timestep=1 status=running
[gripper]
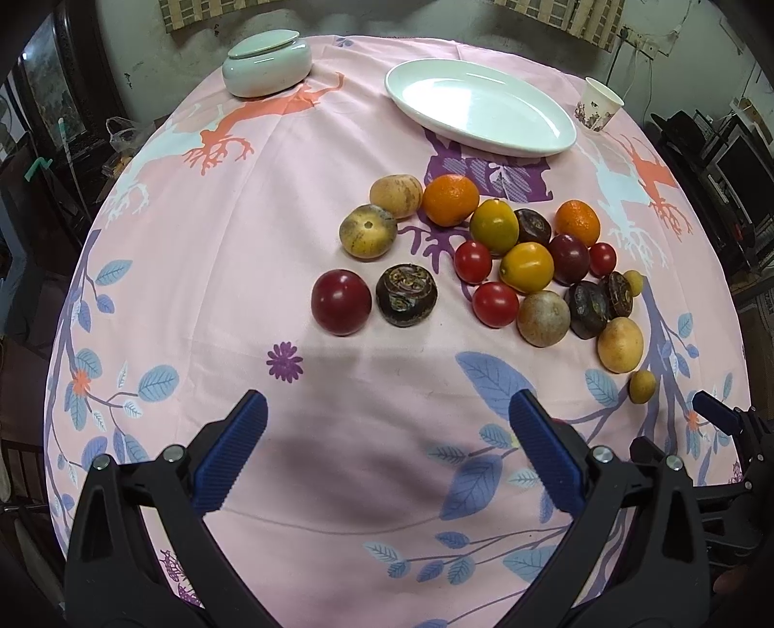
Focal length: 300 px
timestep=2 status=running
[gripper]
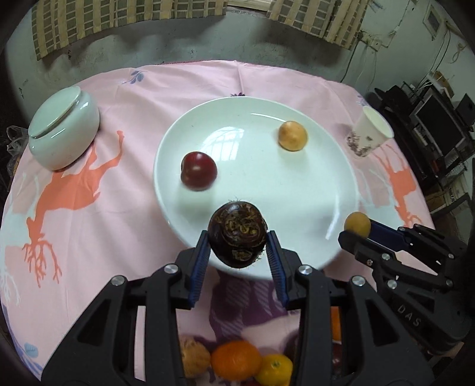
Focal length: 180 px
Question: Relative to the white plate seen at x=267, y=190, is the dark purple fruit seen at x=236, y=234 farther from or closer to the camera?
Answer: closer

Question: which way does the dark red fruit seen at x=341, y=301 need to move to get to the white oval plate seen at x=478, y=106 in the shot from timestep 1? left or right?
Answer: right

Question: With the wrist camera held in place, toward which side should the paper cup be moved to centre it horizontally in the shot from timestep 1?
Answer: left

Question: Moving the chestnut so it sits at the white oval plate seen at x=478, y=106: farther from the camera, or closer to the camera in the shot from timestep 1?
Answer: farther

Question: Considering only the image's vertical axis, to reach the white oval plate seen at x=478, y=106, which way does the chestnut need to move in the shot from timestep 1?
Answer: up

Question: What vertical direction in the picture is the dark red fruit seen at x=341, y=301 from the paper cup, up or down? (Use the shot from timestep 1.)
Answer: down

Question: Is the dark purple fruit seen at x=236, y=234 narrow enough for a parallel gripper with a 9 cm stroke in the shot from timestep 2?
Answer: yes

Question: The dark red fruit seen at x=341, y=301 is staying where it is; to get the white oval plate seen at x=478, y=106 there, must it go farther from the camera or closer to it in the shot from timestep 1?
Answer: closer

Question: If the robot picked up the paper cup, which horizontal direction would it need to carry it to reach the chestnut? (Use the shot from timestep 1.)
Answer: left

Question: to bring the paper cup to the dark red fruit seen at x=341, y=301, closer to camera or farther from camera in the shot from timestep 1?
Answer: closer

